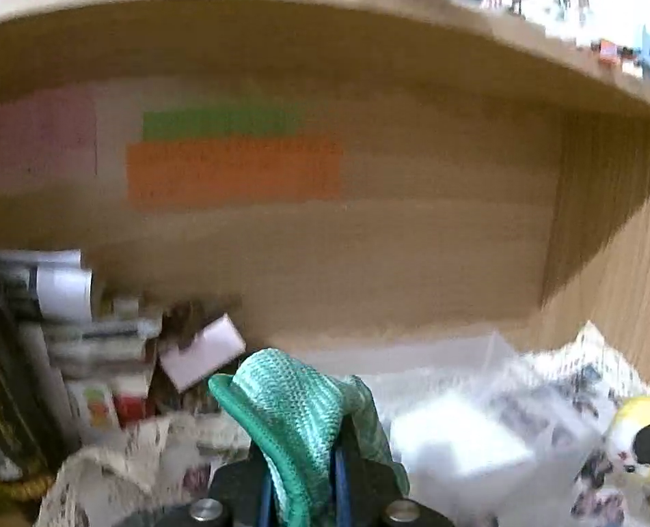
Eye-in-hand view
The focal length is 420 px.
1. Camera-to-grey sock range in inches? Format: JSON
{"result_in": null}
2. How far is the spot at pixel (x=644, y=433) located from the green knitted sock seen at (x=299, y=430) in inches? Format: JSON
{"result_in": 6.6}
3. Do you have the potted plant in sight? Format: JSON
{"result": false}
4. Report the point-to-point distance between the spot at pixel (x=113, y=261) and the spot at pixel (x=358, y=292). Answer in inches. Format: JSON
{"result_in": 10.3}
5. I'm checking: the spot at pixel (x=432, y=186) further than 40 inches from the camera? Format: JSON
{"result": false}
